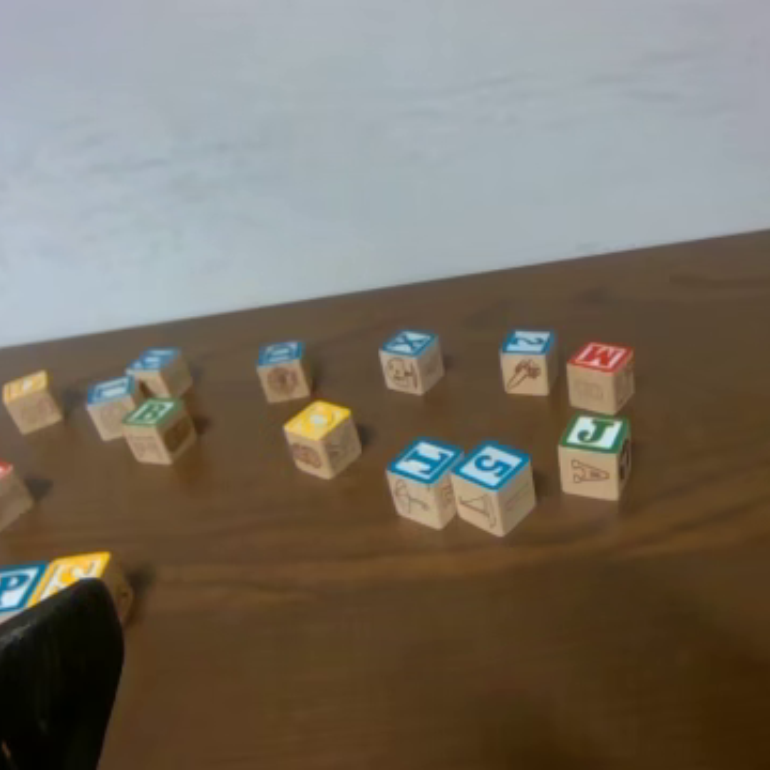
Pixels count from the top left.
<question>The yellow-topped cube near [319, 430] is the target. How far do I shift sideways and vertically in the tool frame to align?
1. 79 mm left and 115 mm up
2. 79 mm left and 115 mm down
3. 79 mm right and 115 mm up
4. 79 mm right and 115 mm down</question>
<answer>2</answer>
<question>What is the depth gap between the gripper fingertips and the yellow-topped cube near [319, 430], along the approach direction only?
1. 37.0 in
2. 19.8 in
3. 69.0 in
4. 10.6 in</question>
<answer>4</answer>
